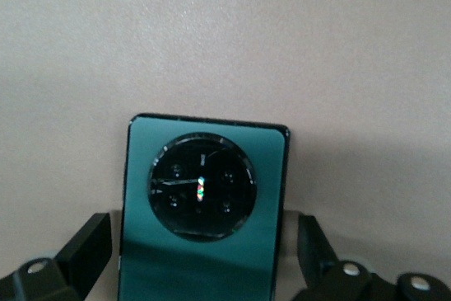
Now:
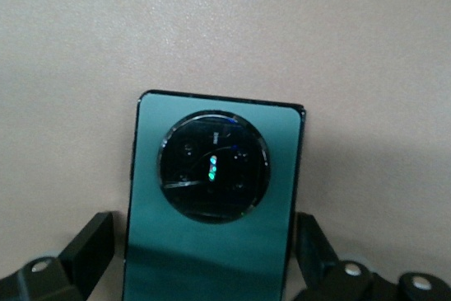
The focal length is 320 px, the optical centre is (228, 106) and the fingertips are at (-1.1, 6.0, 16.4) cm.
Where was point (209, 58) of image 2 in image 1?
[197, 81]
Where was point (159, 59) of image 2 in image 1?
[149, 83]
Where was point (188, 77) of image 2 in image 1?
[178, 100]
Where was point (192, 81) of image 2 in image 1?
[182, 103]
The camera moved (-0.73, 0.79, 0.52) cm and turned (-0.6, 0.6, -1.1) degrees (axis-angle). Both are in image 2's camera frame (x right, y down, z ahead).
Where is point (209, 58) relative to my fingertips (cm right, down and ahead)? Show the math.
In image 1: (197, 81)
Lens distortion: small
With the camera's turn undone = (197, 81) rotated by (0.6, -0.6, 1.1) degrees = (194, 77)
Disparity in y = 77 - 58 = 19 px
Pixels from centre = 77 - 106 = -29 px
Depth = (focal length * move down - pixels from centre * move ahead) / disparity = (320 * 0.79 - (-29) * 0.52) / 19 = (252.8 - (-15.08)) / 19 = 267.88 / 19 = 14.1 cm
Right of the camera = (x - centre x) * depth / focal length = (209 - 228) * 14.1 / 320 = -0.8 cm
Down from the camera = (y - centre y) * depth / focal length = (58 - 106) * 14.1 / 320 = -2.1 cm
From the fingertips = (right, down, depth) - fingertips = (-0.8, -2.1, 14.1) - (-1.1, 6.0, 16.4) = (0.3, -8.1, -2.3) cm
Is that point where the fingertips would close? no
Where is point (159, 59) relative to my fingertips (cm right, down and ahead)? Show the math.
In image 1: (149, 83)
Lens distortion: small
With the camera's turn undone = (149, 83) rotated by (0.6, -0.6, 1.1) degrees = (146, 78)
Disparity in y = 78 - 59 = 19 px
Pixels from centre = 78 - 106 = -28 px
Depth = (focal length * move down - pixels from centre * move ahead) / disparity = (320 * 0.79 - (-28) * 0.52) / 19 = (252.8 - (-14.56)) / 19 = 267.36 / 19 = 14.1 cm
Right of the camera = (x - centre x) * depth / focal length = (159 - 228) * 14.1 / 320 = -3.0 cm
Down from the camera = (y - centre y) * depth / focal length = (59 - 106) * 14.1 / 320 = -2.1 cm
From the fingertips = (right, down, depth) - fingertips = (-3.0, -2.1, 14.1) - (-1.1, 6.0, 16.4) = (-1.9, -8.1, -2.3) cm
Is that point where the fingertips would close? no
